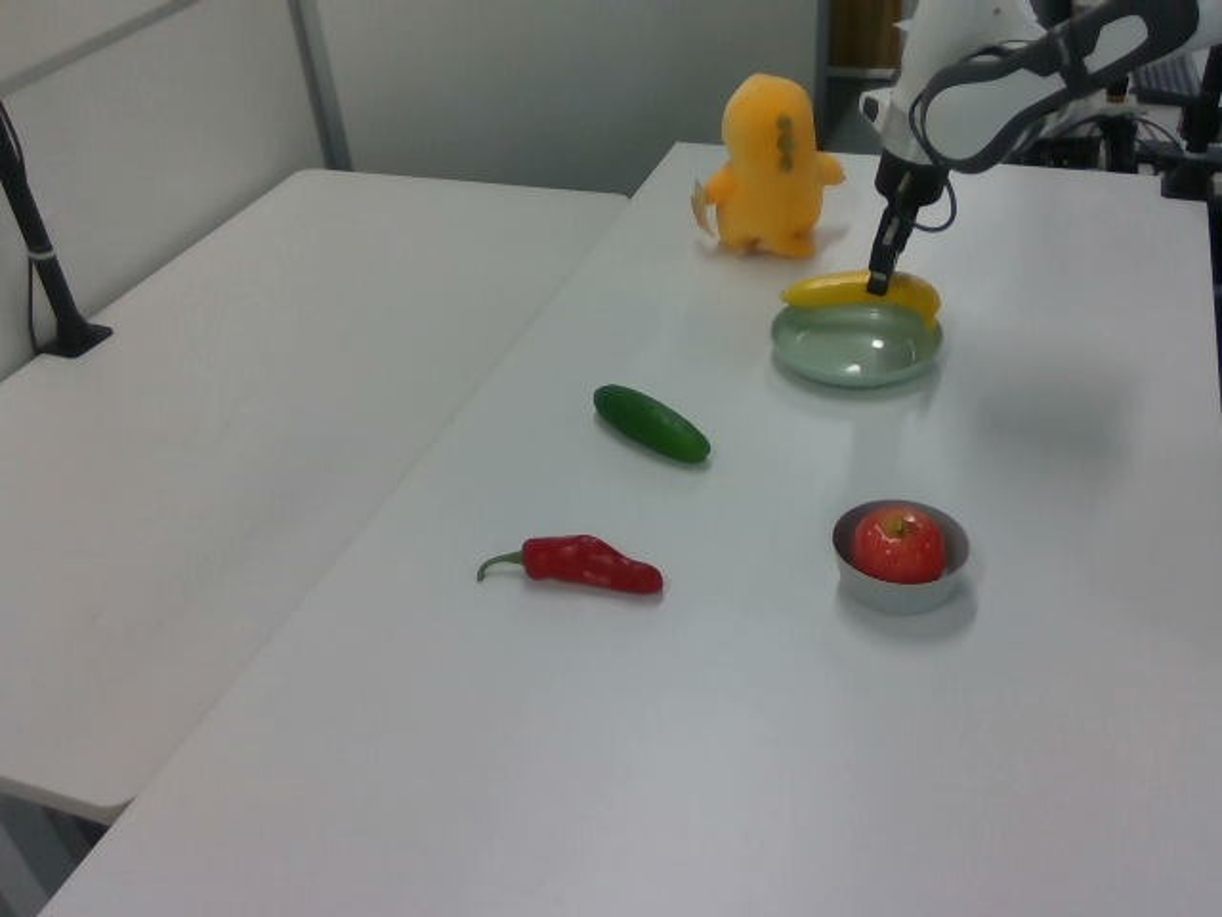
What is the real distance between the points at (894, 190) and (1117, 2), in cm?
33.4
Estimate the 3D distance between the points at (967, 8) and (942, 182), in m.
0.197
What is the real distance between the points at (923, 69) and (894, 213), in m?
0.164
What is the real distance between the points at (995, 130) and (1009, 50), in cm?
9.9
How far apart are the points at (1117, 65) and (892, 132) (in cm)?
28.1
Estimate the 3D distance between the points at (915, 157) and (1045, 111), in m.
0.204
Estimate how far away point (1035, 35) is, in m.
1.111
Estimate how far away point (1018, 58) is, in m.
1.019
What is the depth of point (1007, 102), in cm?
103.6
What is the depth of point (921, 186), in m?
1.247
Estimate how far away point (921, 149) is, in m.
1.211
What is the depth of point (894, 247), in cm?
127.0
